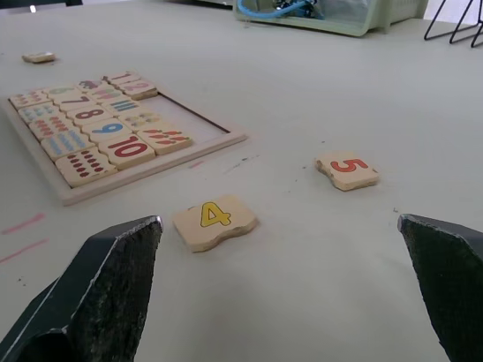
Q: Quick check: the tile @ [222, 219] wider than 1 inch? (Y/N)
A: Y.
